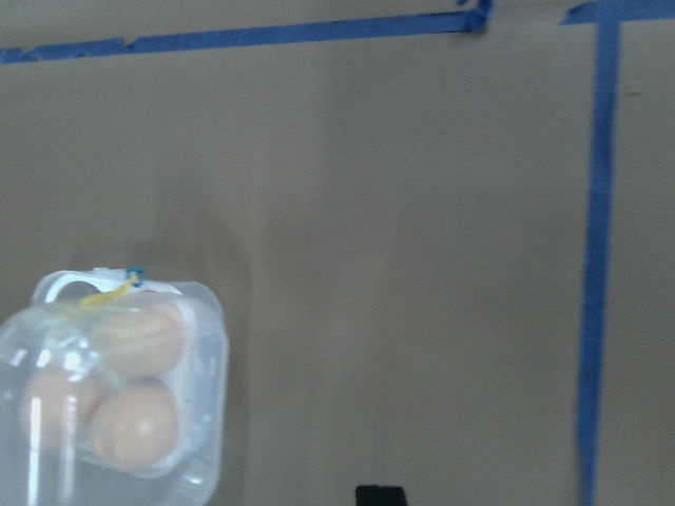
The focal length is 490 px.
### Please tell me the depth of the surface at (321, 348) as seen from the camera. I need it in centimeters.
It's about 26.3 centimeters away.

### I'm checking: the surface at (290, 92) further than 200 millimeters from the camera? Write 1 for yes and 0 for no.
1

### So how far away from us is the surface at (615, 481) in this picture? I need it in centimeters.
The surface at (615, 481) sits about 22.3 centimeters away.

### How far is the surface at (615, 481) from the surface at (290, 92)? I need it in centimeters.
It comes to 24.9 centimeters.

